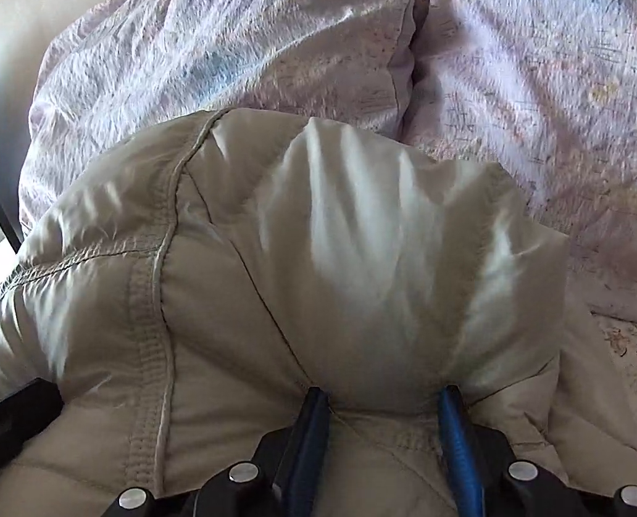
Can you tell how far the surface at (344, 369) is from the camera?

Approx. 11.3 centimeters

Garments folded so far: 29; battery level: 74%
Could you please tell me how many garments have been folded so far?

29 garments

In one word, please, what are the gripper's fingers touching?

Jacket

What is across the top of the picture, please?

It is crumpled, pale patterned fabric that looks like bedding.

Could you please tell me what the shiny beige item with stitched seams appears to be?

A padded jacket

